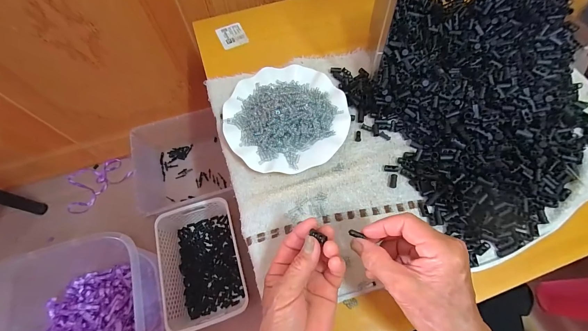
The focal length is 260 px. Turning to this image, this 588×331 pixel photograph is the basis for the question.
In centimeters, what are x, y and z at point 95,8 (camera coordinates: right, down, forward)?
(-39.0, -30.7, 51.3)

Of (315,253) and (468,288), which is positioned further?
(315,253)

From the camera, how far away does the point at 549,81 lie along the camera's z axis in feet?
1.189

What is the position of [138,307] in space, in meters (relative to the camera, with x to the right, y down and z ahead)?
(-0.309, 0.282, 0.519)

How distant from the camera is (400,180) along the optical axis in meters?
0.369

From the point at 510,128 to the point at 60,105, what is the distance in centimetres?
97.1

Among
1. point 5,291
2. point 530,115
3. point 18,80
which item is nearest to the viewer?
point 530,115

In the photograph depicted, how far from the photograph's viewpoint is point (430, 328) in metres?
0.211

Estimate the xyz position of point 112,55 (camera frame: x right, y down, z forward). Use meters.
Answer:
(-0.421, -0.255, 0.605)

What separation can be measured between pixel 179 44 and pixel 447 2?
0.565 meters

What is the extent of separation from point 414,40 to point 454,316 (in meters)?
0.378

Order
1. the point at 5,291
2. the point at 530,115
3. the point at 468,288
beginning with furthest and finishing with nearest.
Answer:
1. the point at 5,291
2. the point at 530,115
3. the point at 468,288

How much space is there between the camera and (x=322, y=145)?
1.241 feet

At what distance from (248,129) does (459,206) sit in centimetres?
30.2

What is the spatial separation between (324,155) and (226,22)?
13.99 inches

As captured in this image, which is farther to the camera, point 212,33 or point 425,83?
point 212,33

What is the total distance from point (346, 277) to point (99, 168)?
939mm

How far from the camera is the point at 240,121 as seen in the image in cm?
39.1

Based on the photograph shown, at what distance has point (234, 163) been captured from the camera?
0.379 metres

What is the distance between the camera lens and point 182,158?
93.1 cm

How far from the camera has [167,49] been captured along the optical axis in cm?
62.8

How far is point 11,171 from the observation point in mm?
900
